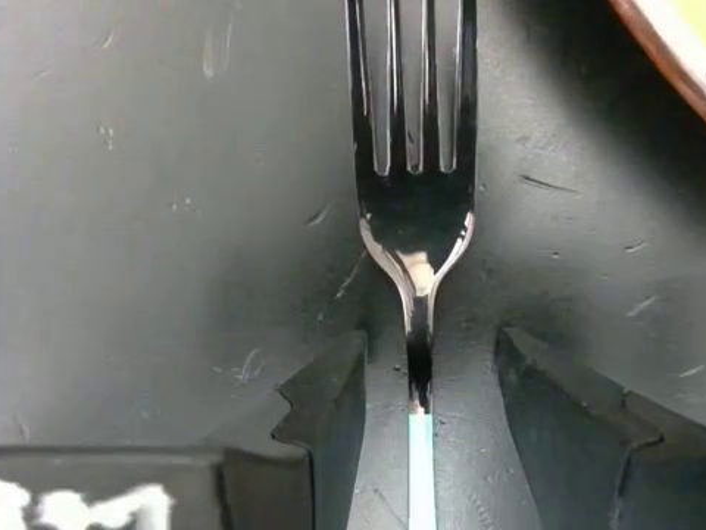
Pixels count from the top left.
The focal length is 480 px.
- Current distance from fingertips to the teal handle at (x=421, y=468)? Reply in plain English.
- Measured from the fingertips, the teal handle at (x=421, y=468) is 29 millimetres away.
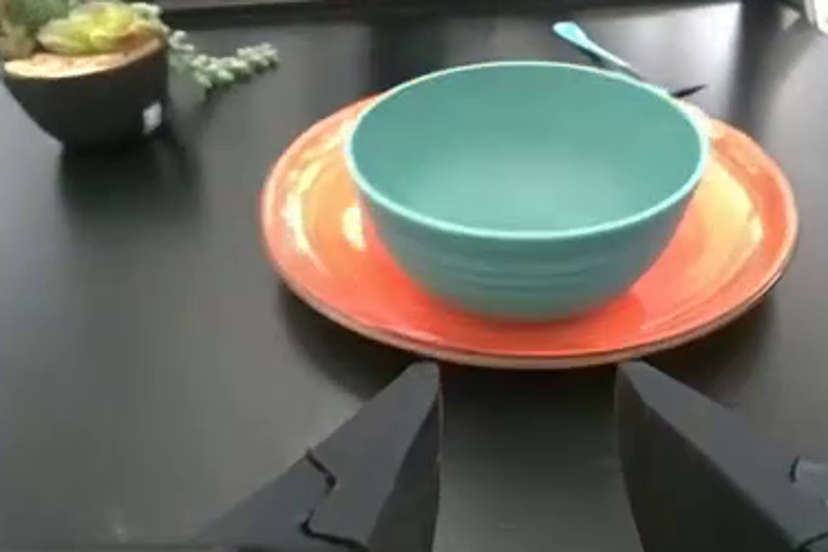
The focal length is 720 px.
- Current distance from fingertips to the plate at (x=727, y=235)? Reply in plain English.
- Measured from the fingertips, the plate at (x=727, y=235) is 262 millimetres away.
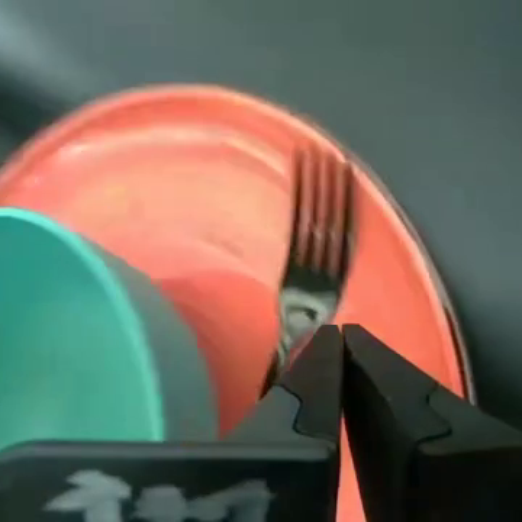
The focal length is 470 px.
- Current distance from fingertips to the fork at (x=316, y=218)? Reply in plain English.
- Measured from the fingertips, the fork at (x=316, y=218) is 70 millimetres away.
